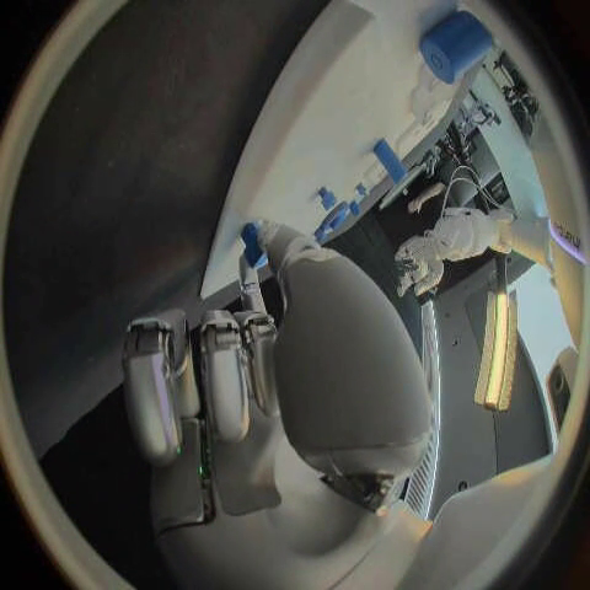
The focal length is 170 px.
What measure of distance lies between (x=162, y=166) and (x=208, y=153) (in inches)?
0.88

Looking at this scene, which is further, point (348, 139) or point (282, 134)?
point (348, 139)

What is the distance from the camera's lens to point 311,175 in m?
0.106

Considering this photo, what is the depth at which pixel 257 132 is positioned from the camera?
0.217ft

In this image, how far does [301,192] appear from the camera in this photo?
0.119 metres

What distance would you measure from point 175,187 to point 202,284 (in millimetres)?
110

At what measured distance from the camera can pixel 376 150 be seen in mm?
122

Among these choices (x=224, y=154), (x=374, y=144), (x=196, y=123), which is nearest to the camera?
(x=196, y=123)

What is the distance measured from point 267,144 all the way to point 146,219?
68 millimetres

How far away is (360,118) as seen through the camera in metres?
0.077

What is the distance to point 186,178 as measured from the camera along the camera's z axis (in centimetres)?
6.4

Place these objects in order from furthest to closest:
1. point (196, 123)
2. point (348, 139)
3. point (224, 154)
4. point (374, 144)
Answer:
point (374, 144), point (348, 139), point (224, 154), point (196, 123)

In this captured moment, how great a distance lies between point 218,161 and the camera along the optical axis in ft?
0.230

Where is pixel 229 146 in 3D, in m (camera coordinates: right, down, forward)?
(-0.031, -0.060, 0.068)

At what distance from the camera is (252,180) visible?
8.3cm

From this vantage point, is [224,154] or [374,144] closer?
[224,154]

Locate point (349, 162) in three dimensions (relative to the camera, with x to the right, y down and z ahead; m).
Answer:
(0.053, -0.094, 0.125)

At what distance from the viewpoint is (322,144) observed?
0.269ft

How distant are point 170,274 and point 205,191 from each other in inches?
2.53

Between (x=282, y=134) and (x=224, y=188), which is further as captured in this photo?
(x=224, y=188)

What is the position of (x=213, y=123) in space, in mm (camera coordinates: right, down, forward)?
(-33, -59, 52)

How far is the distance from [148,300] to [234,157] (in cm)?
11.2
